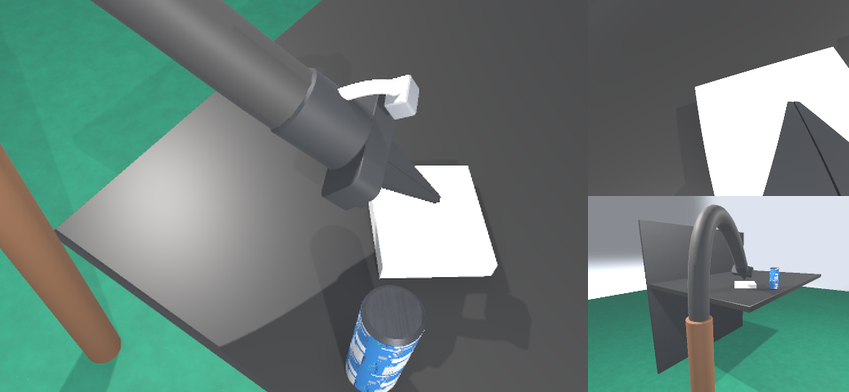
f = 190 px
(1) Tell me: pixel <830, 25> or the box @ <757, 120>, which is nearer the camera?
Solution: The box @ <757, 120>
(2) Tell me: pixel <608, 29> or pixel <652, 62>, which is nearer the camera?
Solution: Pixel <652, 62>
(3) Tell me: pixel <809, 50> or pixel <638, 56>, which is nearer the camera?
Solution: Pixel <809, 50>
